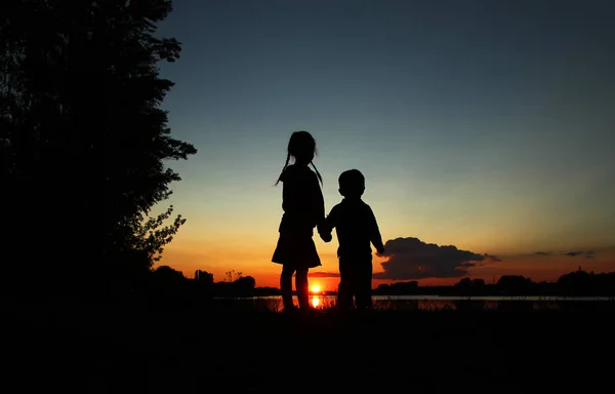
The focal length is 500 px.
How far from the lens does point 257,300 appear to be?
30.9 feet

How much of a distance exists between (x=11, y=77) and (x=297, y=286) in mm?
17427

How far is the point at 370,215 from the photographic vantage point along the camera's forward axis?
944cm

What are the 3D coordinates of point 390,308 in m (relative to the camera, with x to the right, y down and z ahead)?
(1.26, 1.69, 7.56)

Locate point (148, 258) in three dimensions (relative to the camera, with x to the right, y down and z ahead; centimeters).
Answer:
(-705, 270, 2197)

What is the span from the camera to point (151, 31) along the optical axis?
23562 millimetres

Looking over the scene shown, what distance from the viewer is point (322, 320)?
5922 mm

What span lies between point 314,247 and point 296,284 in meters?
0.70

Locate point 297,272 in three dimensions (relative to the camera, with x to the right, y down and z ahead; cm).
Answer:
(-16, 127, 837)

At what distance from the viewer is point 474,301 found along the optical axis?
8.11 meters

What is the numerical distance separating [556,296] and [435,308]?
4511mm

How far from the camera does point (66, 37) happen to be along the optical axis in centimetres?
2097

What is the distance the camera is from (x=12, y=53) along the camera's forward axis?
20.1 metres

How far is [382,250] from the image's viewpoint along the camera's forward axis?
9.60 metres

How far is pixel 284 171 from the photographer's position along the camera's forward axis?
331 inches
